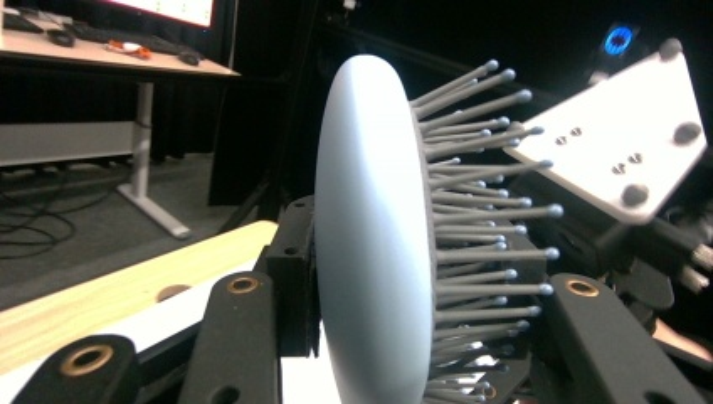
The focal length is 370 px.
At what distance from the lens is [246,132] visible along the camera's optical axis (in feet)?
4.974

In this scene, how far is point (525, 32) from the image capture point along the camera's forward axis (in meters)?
1.087

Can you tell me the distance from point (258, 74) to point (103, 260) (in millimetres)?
910

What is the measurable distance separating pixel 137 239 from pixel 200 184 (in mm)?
601

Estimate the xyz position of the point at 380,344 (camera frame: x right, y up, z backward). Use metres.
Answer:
(0.004, -0.023, -0.059)

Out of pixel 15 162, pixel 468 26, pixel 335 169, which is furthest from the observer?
pixel 15 162

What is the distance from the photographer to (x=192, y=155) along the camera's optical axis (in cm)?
233.3

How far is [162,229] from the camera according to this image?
1.600 metres

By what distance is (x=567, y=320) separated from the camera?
0.211ft

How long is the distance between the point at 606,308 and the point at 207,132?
2.492m

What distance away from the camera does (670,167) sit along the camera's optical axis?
121 mm

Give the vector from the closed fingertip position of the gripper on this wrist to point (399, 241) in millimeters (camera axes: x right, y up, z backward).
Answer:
(-3, 1, 55)

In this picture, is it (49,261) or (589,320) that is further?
(49,261)

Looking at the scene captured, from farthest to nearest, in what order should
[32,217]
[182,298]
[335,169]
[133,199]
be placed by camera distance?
[133,199], [32,217], [182,298], [335,169]

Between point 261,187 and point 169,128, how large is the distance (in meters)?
0.905

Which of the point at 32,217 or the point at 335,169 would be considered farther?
the point at 32,217

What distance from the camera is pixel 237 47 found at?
4.532 feet

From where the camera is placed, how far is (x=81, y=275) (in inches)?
49.47

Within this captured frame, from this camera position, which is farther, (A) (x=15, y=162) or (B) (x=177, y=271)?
(A) (x=15, y=162)

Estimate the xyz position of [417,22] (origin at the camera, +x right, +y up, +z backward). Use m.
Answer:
(0.211, 0.618, -1.254)

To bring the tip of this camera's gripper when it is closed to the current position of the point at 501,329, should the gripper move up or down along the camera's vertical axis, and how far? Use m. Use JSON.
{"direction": "down", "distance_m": 0.019}

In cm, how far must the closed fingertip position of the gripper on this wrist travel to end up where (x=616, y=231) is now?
9.1

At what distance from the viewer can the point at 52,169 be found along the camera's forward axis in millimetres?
1730

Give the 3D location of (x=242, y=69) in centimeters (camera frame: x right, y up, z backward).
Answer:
(-44.4, 51.6, -141.9)

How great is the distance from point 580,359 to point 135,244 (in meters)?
1.694

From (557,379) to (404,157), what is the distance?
0.172ft

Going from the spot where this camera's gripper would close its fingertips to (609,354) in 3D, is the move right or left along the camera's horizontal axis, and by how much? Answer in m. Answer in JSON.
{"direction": "right", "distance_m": 0.030}
